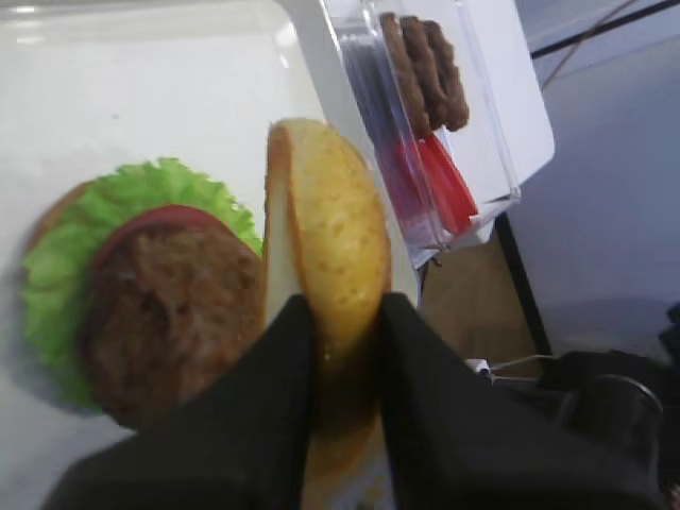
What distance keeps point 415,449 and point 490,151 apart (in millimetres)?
401

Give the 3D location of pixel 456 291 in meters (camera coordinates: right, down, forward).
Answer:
(0.390, 0.208, 1.767)

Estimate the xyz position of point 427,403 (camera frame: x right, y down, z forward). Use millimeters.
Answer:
(12, 24, 72)

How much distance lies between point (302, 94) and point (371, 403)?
0.266m

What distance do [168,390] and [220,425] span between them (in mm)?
154

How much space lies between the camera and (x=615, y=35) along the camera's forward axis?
999 mm

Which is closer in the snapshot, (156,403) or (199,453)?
(199,453)

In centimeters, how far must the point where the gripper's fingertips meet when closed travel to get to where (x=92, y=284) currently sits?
12.6

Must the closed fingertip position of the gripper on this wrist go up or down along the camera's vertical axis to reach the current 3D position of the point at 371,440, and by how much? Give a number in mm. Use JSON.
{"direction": "down", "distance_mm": 19}

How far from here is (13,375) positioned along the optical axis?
0.209 metres

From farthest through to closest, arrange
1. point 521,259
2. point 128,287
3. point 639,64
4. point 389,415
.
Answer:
point 521,259
point 639,64
point 128,287
point 389,415

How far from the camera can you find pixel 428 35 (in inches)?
14.39

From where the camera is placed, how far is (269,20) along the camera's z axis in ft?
1.091

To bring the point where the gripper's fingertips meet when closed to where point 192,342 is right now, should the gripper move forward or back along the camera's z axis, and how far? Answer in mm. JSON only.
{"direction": "forward", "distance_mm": 96}

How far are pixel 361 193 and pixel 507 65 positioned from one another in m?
0.505

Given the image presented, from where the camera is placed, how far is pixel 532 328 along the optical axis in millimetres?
2005

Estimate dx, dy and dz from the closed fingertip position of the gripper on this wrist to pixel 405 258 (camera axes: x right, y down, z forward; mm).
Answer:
(43, -8, 240)

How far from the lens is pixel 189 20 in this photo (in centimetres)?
29.1

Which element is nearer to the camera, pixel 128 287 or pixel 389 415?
pixel 389 415

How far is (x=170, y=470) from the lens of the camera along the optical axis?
0.174 feet

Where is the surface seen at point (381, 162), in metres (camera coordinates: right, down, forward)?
(0.028, -0.048, 0.361)

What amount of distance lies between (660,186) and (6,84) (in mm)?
1521

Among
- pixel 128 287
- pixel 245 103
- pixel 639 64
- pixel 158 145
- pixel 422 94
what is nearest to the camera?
pixel 128 287

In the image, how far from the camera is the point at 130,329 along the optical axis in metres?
0.198

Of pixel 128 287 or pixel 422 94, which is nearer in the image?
pixel 128 287

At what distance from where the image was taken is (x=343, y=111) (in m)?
0.350

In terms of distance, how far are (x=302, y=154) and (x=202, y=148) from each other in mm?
182
